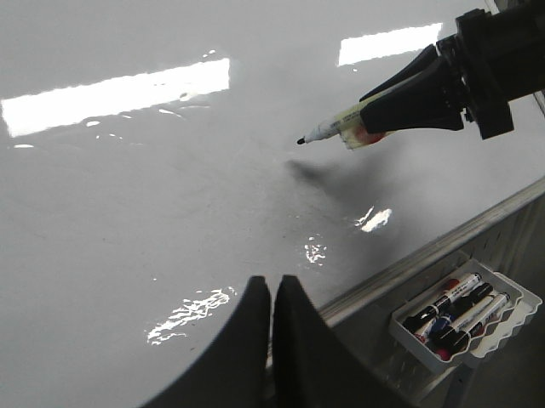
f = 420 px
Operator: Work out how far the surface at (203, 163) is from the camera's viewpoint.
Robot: 34.3 centimetres
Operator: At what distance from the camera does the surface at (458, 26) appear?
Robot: 30.1 centimetres
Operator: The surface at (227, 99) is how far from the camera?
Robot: 37.3 centimetres
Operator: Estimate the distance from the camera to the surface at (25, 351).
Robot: 25.4 centimetres
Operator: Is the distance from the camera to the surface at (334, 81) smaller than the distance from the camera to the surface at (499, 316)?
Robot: Yes
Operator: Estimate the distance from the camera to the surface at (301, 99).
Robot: 41.5 centimetres
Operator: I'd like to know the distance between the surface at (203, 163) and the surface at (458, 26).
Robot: 21.6 centimetres
